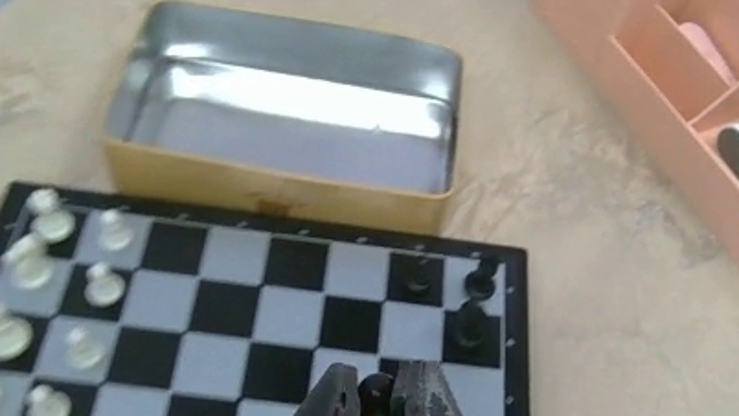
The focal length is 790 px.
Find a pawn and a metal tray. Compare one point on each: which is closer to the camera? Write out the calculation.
Pawn: pixel (50, 216), depth ~ 40.4 cm
Metal tray: pixel (298, 96), depth ~ 49.8 cm
Depths: 40.4 < 49.8
Closer: pawn
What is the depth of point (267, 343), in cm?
39.2
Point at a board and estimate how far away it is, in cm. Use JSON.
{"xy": [267, 299], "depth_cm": 40.5}
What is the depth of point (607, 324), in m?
0.450
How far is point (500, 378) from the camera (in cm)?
40.2
